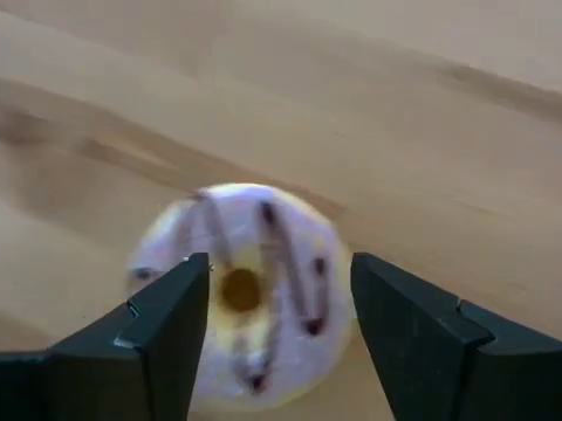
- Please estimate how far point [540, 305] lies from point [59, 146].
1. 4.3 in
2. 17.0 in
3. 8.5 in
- 3.
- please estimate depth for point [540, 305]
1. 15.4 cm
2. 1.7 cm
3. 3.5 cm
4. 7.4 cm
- 1.
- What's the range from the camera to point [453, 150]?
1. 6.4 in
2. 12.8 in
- 1.
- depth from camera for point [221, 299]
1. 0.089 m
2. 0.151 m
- 2.
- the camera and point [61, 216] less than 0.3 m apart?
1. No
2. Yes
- 2.
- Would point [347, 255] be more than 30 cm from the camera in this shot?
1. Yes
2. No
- 2.
